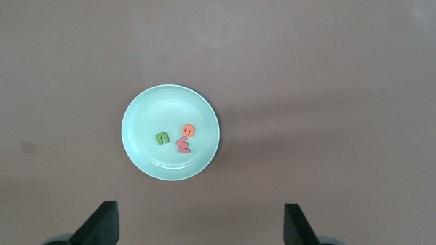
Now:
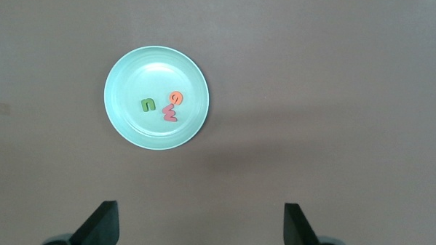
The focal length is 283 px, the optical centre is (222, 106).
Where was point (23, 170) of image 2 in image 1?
[49, 204]
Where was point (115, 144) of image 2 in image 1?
[133, 176]
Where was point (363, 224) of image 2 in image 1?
[375, 241]
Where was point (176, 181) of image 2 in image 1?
[192, 208]
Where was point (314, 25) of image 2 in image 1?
[315, 55]
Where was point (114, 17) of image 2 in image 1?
[127, 59]
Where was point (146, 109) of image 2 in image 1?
[161, 142]
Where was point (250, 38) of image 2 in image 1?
[254, 71]
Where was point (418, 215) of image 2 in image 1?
[429, 230]
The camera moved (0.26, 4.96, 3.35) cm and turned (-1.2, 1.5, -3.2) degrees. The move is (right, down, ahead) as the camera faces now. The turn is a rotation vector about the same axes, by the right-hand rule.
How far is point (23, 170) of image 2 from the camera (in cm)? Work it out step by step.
In image 1: (49, 204)
Lens distortion: small
Corrected for the turn = (49, 204) rotated by (1.2, -1.5, 3.2) degrees = (35, 189)
Parallax in y = 189 - 170 = 19 px
Pixels from centre = 189 - 106 = 83 px
Depth = (focal length * move down - pixels from centre * move ahead) / parallax = (283 * 4.96 - 83 * 3.35) / 19 = (1403.68 - 278.05) / 19 = 1125.63 / 19 = 59.2 cm
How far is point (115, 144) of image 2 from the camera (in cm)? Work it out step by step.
In image 1: (133, 176)
Lens distortion: small
Corrected for the turn = (133, 176) rotated by (1.2, -1.5, 3.2) degrees = (122, 165)
Parallax in y = 165 - 144 = 21 px
Pixels from centre = 165 - 106 = 59 px
Depth = (focal length * move down - pixels from centre * move ahead) / parallax = (283 * 4.96 - 59 * 3.35) / 21 = (1403.68 - 197.65) / 21 = 1206.03 / 21 = 57.4 cm
